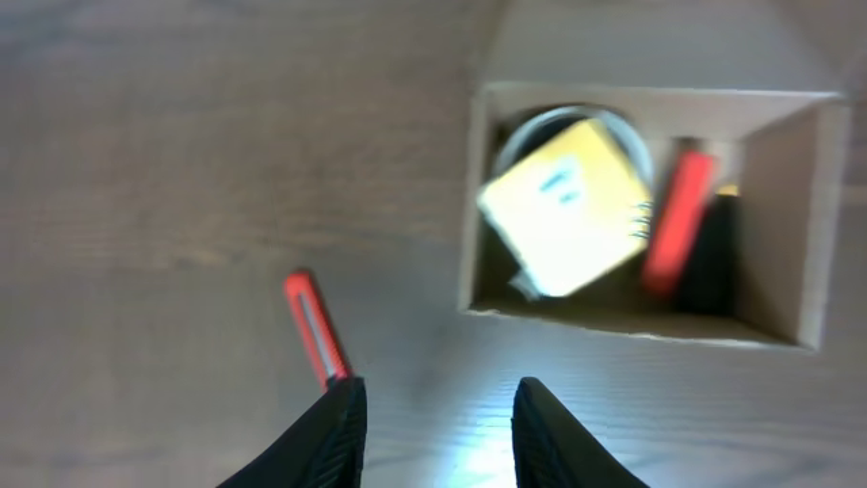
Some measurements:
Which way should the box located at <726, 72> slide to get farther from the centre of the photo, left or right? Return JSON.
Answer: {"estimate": "right"}
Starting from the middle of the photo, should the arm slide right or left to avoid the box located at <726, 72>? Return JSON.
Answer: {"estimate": "left"}
